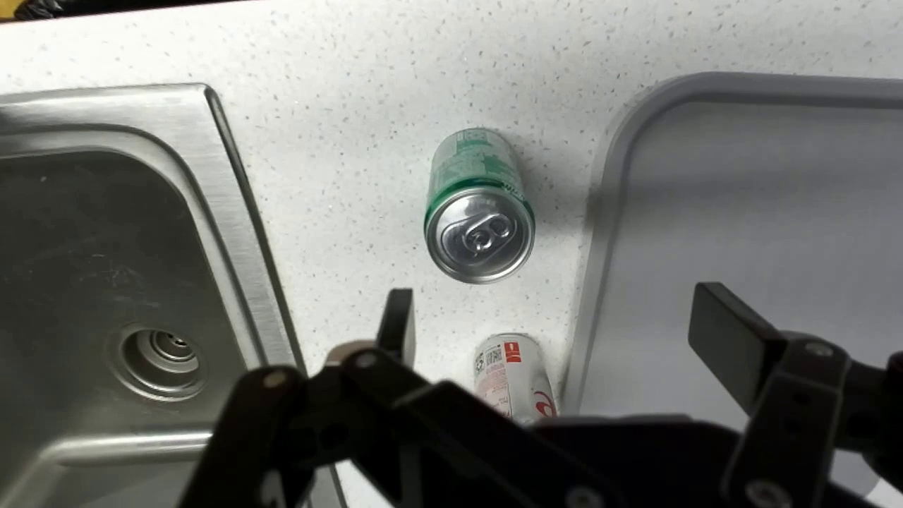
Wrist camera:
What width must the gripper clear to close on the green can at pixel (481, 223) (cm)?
4.9
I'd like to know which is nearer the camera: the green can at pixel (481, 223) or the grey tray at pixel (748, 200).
green can
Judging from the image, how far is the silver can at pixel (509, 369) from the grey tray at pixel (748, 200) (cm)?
20.3
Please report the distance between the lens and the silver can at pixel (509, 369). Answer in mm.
372
